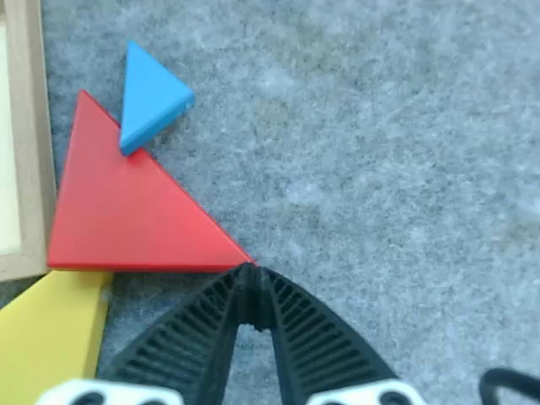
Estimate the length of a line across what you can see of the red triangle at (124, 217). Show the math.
Actual size ≈ 4.1 cm
Endpoints: (75, 267), (168, 174)
Apparent size = √((168 - 75)² + (267 - 174)²) = 132 px
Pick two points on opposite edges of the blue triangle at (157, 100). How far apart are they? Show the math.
Actual size ≈ 2.4 cm
Endpoints: (123, 97), (192, 103)
Apparent size = √((192 - 123)² + (103 - 97)²) = 69 px
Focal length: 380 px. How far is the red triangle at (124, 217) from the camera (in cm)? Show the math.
Depth = focal length × actual size / apparent size = 380 × 4.1 / 132 = 11.8 cm
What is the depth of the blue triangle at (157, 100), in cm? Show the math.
Depth = focal length × actual size / apparent size = 380 × 2.4 / 69 = 13.2 cm
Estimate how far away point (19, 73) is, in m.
0.147
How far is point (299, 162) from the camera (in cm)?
13.7
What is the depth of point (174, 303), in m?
0.136
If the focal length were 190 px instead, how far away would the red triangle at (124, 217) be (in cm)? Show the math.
Depth = focal length × actual size / apparent size = 190 × 4.1 / 132 = 5.9 cm
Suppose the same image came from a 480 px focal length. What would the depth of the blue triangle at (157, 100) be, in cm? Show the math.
Depth = focal length × actual size / apparent size = 480 × 2.4 / 69 = 16.7 cm
